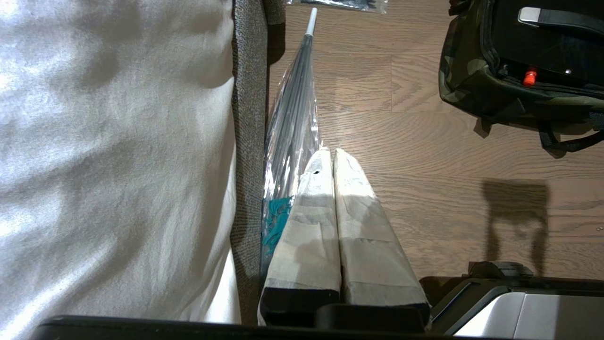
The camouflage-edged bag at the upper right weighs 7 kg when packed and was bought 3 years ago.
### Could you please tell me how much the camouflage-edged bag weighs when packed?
The camouflage-edged bag weighs 7 kg when packed.

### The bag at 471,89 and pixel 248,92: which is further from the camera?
The bag at 471,89.

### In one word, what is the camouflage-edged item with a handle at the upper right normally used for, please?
Carrying

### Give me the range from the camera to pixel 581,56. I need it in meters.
~0.497 metres.

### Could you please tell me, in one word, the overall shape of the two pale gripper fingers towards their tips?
Tapered

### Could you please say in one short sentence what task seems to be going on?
The gripper seems to be reaching down to pick up a long item in clear plastic from the floor.

